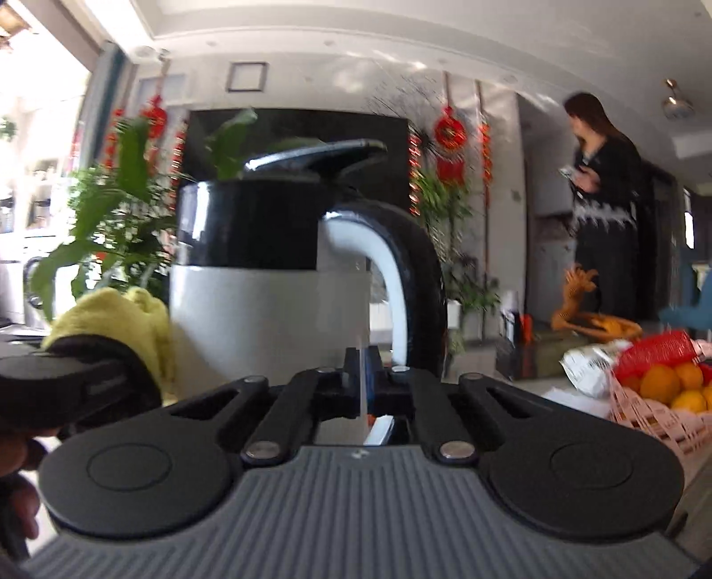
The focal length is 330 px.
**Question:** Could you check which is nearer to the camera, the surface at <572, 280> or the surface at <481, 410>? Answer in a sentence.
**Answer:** The surface at <481, 410> is in front.

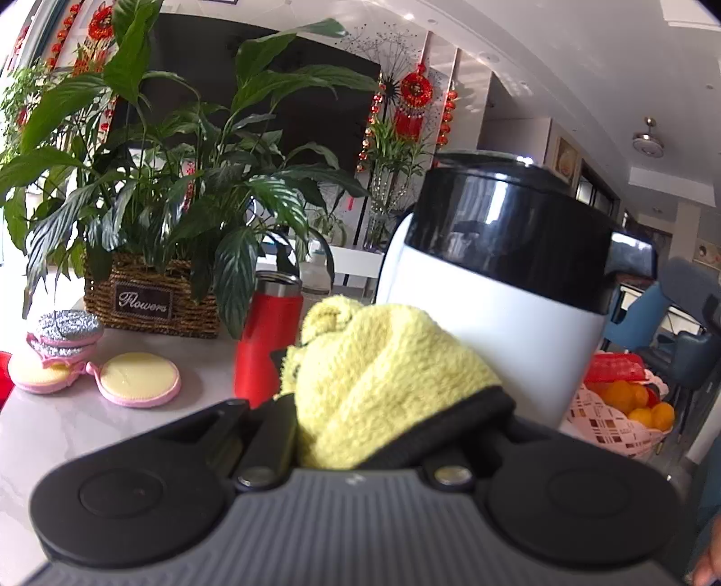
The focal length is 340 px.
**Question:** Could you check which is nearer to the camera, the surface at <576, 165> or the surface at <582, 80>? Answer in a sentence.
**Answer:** The surface at <582, 80> is in front.

